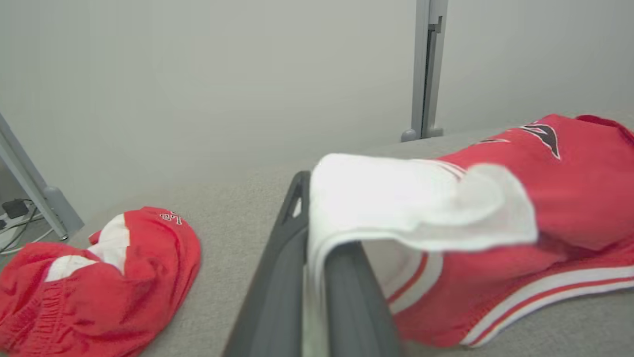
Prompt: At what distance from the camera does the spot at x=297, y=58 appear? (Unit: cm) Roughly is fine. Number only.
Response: 61

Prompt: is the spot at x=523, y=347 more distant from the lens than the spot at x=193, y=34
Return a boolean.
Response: False

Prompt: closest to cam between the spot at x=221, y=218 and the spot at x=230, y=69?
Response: spot at x=221, y=218

